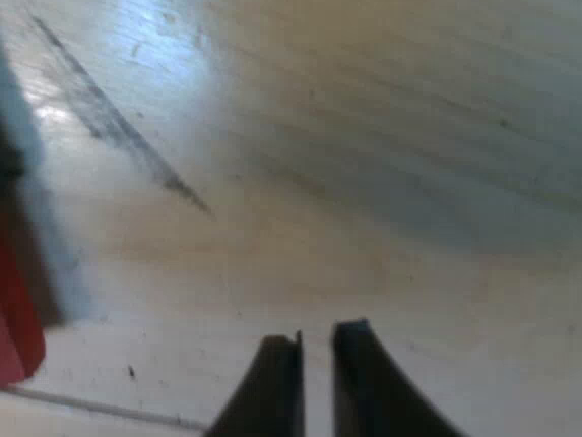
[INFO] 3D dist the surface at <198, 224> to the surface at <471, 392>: 10.6 cm.
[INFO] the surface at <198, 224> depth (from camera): 18.1 cm.
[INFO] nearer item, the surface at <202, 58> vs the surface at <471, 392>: The surface at <202, 58>.
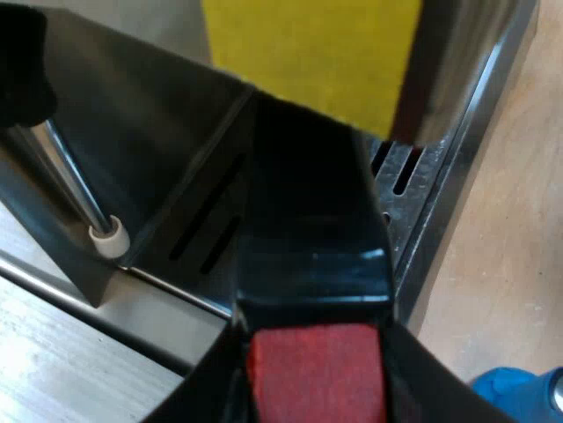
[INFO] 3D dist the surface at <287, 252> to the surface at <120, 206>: 15.4 cm.
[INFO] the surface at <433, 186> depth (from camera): 26.9 cm.
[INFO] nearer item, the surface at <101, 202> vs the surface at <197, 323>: The surface at <101, 202>.
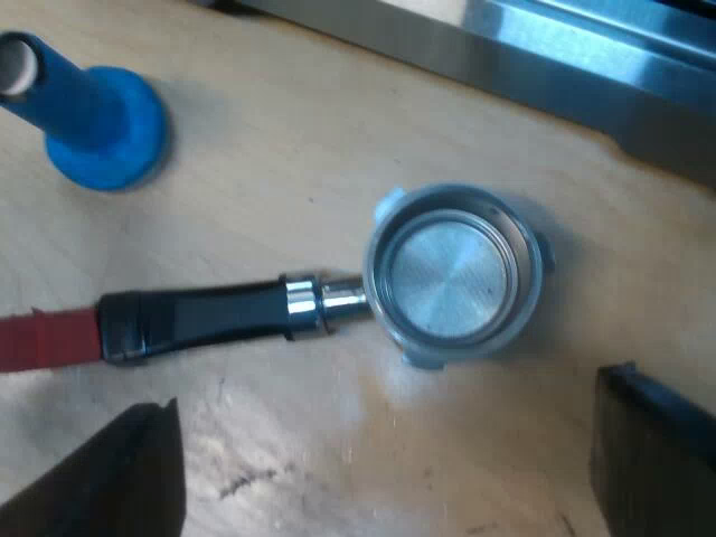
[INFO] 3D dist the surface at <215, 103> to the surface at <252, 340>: 9.9 cm.
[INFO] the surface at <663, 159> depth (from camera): 24.5 cm.
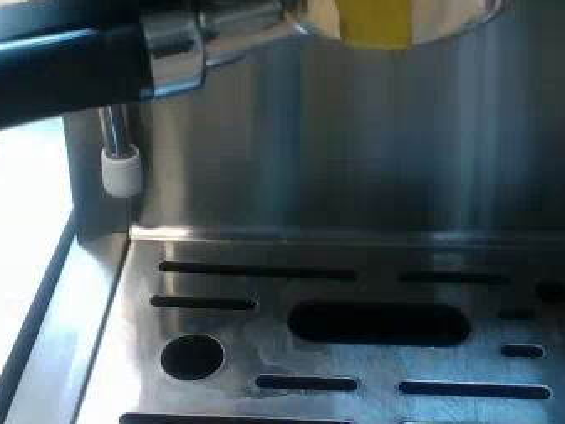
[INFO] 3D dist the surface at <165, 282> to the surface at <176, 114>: 5.5 cm.
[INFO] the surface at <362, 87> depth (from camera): 31.4 cm.
